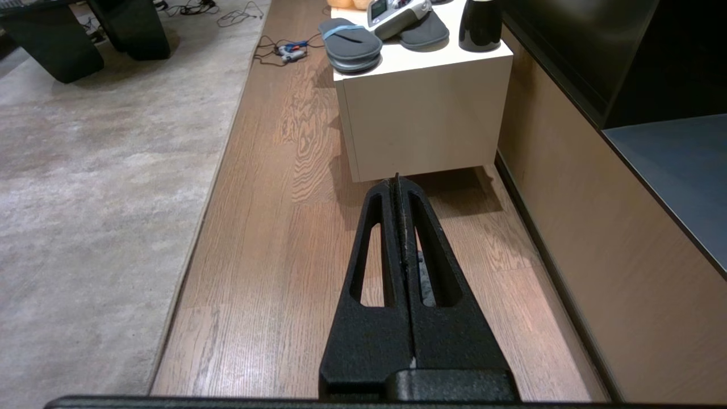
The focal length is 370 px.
In this image, the depth of the point at 661,184 is roughly 19.8 inches.
The point at 661,184 and the point at 245,383 sit about 31.9 inches from each other.
Depth comparison of the point at 232,55 and the point at 67,343: the farther is the point at 232,55.
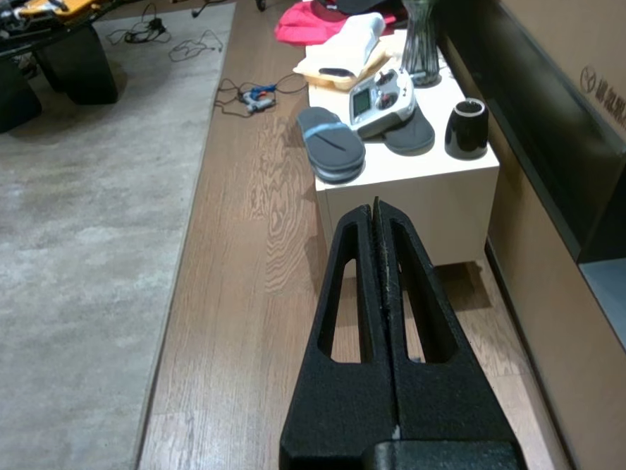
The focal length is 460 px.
In this image, the depth of the floor at 243,279 is roughly 52.1 inches.
The floor at 243,279 and the point at 534,135 sit about 33.2 inches from each other.
Depth comparison of the point at 152,161 and the point at 144,73: the farther is the point at 144,73.
